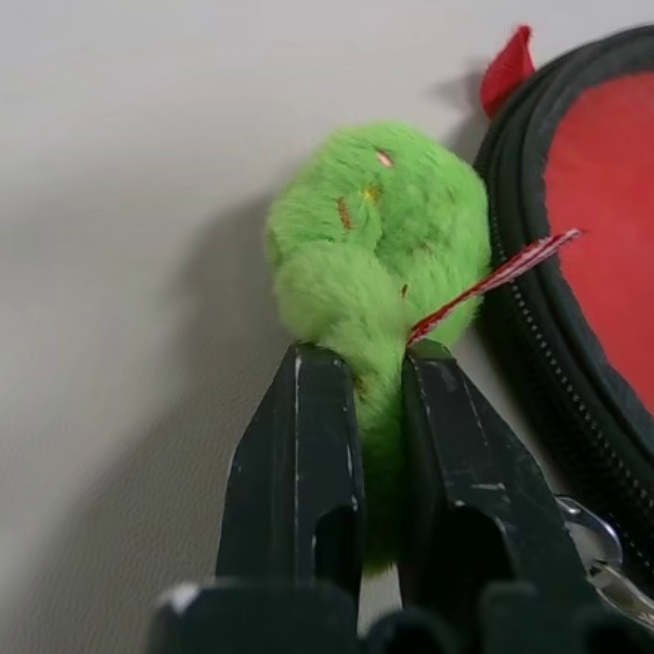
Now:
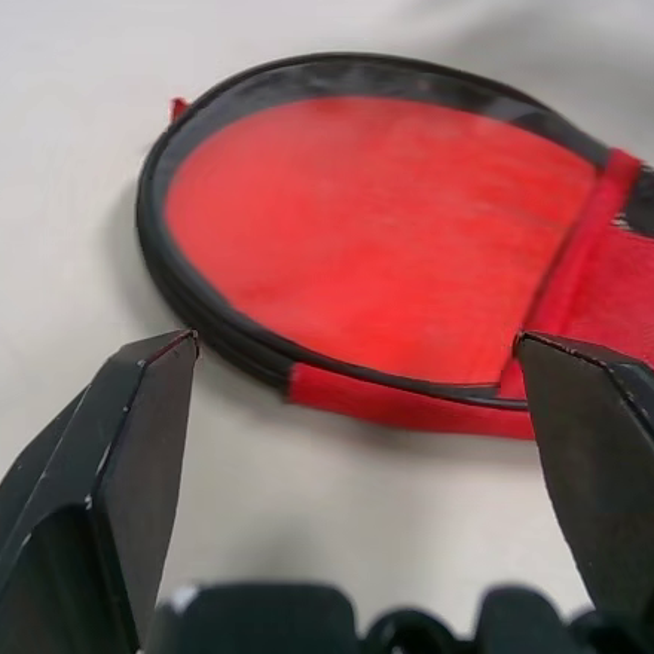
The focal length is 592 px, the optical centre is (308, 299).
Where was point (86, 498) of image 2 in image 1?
on the gripper
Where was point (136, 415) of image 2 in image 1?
on the gripper
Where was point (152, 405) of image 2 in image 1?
on the gripper
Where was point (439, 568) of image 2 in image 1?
out of view
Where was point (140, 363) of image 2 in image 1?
on the gripper
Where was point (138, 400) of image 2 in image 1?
on the gripper
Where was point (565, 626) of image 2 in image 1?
on the gripper
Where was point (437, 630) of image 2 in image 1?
on the gripper
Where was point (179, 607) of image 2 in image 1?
on the gripper
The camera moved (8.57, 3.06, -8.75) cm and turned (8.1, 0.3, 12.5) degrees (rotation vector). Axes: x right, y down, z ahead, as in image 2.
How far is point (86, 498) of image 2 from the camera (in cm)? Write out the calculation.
Same point in image 1: it moves with the camera, so can't triangulate
Estimated depth ~ 5.9 cm
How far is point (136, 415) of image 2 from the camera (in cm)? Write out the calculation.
Same point in image 1: it moves with the camera, so can't triangulate
Estimated depth ~ 7.1 cm
